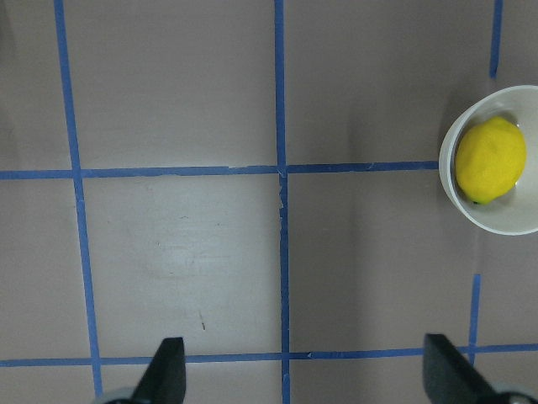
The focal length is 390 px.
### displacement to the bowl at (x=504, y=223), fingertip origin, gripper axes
Right: 23.9 cm, up: 0.6 cm and forward: 26.7 cm

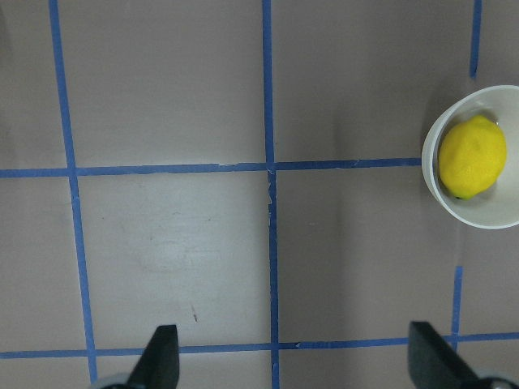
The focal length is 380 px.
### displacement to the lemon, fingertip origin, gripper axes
Right: 21.2 cm, up: 7.1 cm and forward: 25.8 cm

